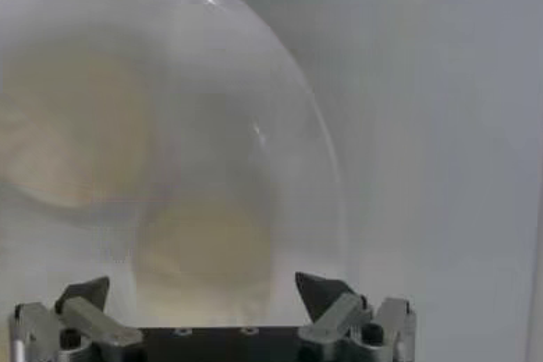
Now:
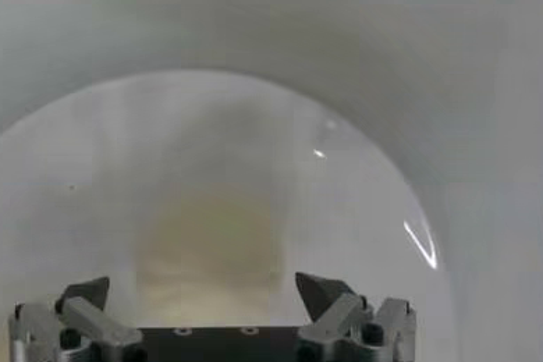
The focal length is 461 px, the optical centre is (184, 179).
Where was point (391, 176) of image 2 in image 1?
[266, 37]
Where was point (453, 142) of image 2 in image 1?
[340, 18]
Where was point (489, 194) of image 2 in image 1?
[381, 73]
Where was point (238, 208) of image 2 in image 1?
[107, 75]
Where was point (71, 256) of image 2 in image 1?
out of view
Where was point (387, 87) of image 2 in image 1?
out of view
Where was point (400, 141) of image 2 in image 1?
[283, 14]
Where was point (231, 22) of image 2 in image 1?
out of view
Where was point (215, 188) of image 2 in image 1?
[79, 53]
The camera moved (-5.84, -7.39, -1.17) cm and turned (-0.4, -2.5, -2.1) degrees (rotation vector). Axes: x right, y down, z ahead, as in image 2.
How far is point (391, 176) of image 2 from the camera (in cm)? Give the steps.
In image 1: (266, 37)
Lens distortion: small
Without the rotation = (266, 37) rotated by (0.4, 2.5, 2.1) degrees = (292, 36)
Parallax in y = 36 - 176 = -140 px
Pixels from centre = 36 - 179 = -143 px
Depth = (focal length · move down - pixels from centre · move ahead) / parallax = (461 · (-7.39) - (-143) · (-1.17)) / (-140) = (-3406.79 - 167.31) / (-140) = -3574.1 / (-140) = 25.5 cm
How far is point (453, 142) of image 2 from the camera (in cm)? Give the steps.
In image 1: (340, 18)
Lens distortion: small
Without the rotation = (340, 18) rotated by (0.4, 2.5, 2.1) degrees = (369, 18)
Parallax in y = 18 - 142 = -124 px
Pixels from centre = 18 - 179 = -161 px
Depth = (focal length · move down - pixels from centre · move ahead) / parallax = (461 · (-7.39) - (-161) · (-1.17)) / (-124) = (-3406.79 - 188.37) / (-124) = -3595.16 / (-124) = 29.0 cm
